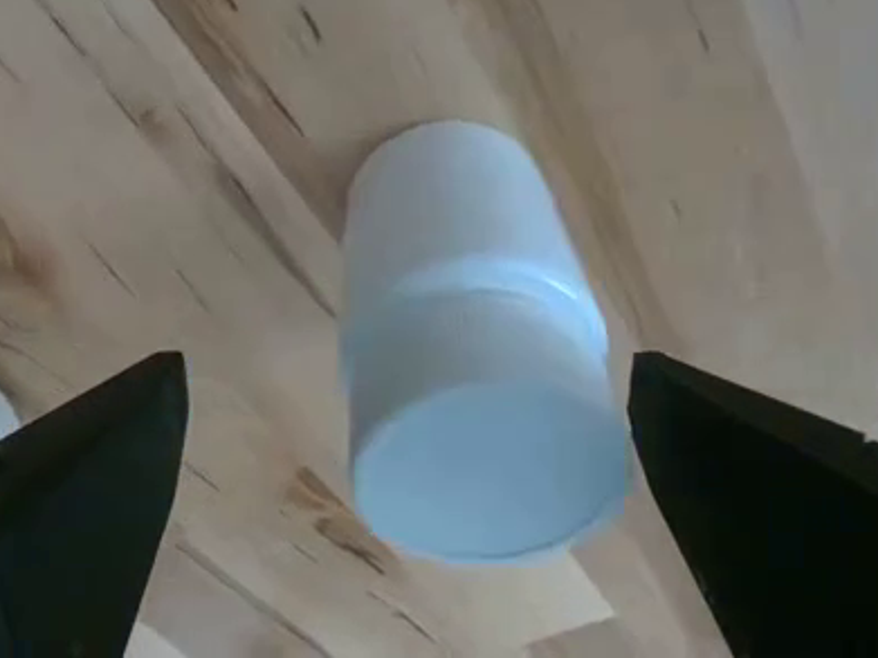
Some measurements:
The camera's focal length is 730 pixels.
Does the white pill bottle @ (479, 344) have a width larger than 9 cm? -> No
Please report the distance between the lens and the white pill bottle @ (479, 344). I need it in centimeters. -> About 8.8 cm
